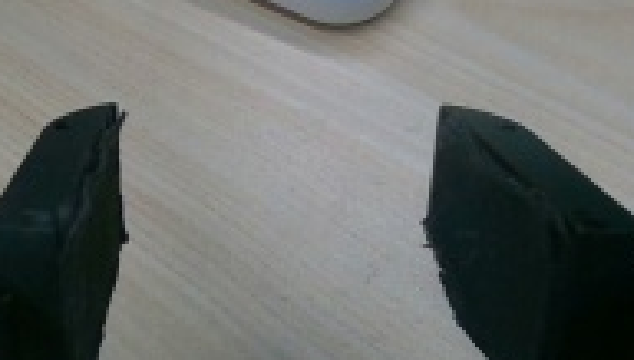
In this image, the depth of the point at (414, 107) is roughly 6.8 in.
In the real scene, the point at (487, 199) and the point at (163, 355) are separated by 3.2 in, point to point.
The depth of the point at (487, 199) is 3.3 in.
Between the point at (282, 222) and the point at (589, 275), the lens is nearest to the point at (589, 275).
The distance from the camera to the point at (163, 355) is 5.5 in.
